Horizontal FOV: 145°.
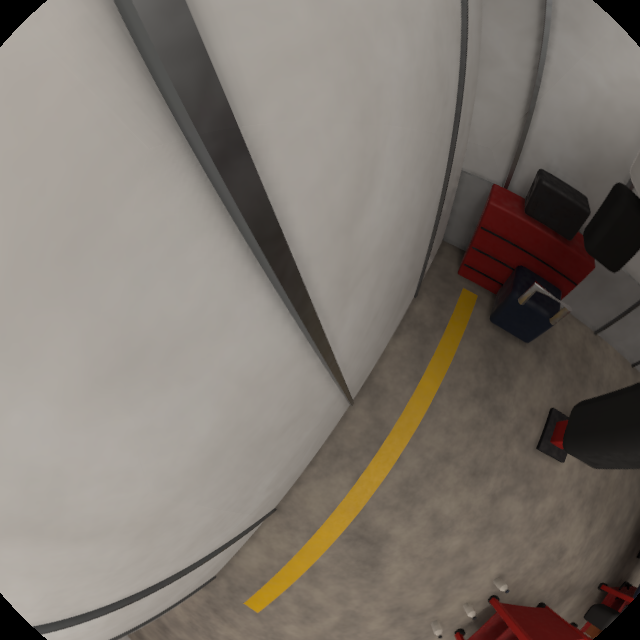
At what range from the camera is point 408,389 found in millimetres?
1691

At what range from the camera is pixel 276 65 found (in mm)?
133

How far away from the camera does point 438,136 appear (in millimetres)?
591

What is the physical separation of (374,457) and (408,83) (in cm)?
185.9

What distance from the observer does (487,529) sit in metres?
1.107

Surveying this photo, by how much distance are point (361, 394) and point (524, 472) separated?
58.62 inches

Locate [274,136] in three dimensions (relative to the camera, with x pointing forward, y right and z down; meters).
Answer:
(0.183, -0.041, -0.164)

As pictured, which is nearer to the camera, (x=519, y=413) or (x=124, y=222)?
(x=124, y=222)

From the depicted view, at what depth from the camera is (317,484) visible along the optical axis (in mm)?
1517

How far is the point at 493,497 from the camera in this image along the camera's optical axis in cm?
121.2

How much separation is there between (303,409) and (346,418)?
1.099 meters

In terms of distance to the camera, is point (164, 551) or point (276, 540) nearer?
point (164, 551)

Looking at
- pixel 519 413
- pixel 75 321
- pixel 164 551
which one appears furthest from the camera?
pixel 519 413

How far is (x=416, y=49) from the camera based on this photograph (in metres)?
0.250

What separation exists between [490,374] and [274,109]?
2.055 meters

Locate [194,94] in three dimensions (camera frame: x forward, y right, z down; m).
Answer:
(0.094, -0.074, -0.132)

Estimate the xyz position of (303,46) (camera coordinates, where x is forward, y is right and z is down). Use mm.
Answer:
(133, -15, -249)

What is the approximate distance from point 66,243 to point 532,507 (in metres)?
2.531

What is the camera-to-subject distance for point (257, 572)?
4.042 ft

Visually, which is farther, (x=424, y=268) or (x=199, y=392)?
(x=424, y=268)

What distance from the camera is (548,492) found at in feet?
3.521

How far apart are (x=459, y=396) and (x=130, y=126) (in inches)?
78.53

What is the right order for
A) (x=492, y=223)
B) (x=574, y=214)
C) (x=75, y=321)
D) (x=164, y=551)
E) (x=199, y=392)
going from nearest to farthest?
(x=75, y=321) < (x=199, y=392) < (x=164, y=551) < (x=574, y=214) < (x=492, y=223)
